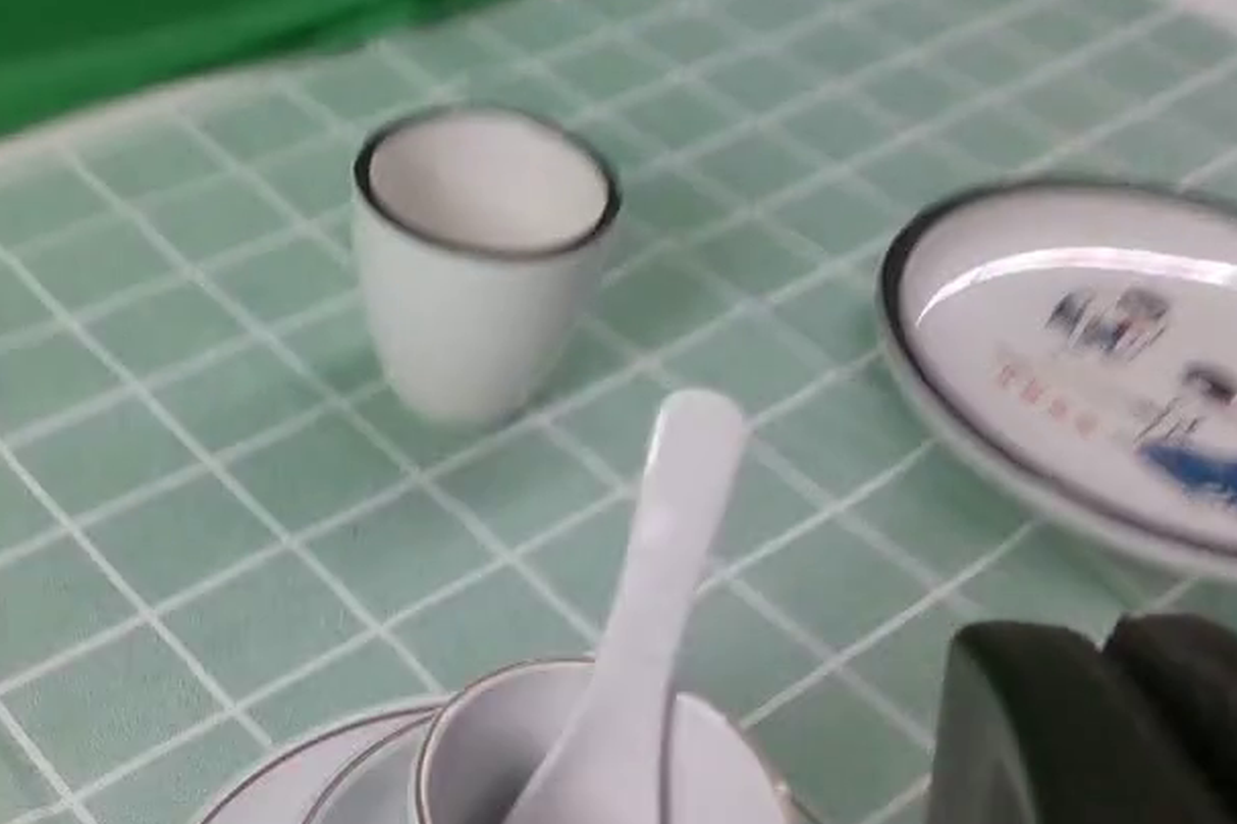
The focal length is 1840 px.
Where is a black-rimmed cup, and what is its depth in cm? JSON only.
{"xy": [490, 192], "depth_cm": 55.5}
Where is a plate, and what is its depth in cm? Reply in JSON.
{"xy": [1158, 362], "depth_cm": 60.8}
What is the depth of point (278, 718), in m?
0.472
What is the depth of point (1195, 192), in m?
0.655
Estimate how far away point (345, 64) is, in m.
0.724
